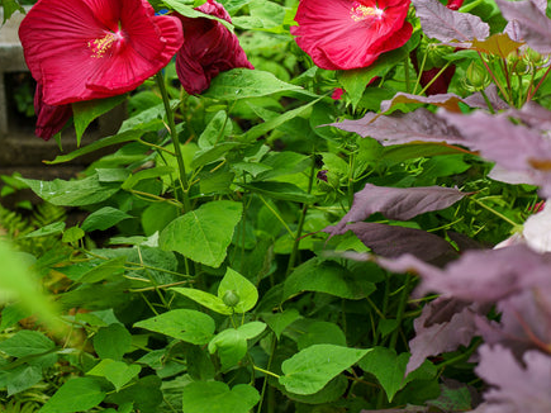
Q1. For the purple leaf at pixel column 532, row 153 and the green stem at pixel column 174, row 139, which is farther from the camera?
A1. green stem

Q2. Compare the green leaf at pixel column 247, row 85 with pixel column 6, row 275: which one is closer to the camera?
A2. pixel column 6, row 275

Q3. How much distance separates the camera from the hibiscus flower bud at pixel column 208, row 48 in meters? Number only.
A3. 1.69

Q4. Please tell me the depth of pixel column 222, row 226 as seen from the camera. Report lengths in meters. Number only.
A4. 1.68

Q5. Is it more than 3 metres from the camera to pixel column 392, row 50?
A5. no

